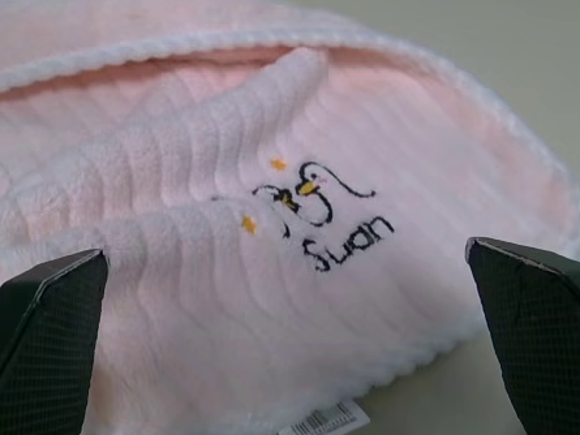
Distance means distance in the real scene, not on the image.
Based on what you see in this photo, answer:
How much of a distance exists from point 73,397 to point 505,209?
0.174m

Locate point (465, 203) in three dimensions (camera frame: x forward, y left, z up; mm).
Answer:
(203, -66, 5)

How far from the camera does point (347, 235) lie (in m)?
0.184

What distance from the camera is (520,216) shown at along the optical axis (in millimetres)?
202

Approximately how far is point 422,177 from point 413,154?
13mm

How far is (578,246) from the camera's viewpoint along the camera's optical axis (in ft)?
0.639

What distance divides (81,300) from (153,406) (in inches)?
2.34

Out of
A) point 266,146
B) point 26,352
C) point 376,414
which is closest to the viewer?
point 26,352

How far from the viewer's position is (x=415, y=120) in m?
0.232

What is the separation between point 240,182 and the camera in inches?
7.44

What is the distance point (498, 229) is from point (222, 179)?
10.3 cm

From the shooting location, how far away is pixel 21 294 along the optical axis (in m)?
0.069

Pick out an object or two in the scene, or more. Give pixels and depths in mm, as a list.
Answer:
- dark logo (310, 202): 191 mm

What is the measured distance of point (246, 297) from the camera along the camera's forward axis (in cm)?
15.7

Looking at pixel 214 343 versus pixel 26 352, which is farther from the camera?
pixel 214 343

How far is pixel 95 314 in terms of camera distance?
0.301ft

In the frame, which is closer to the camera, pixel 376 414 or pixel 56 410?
pixel 56 410

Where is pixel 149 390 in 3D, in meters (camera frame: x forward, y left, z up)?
(0.134, 0.038, -0.046)
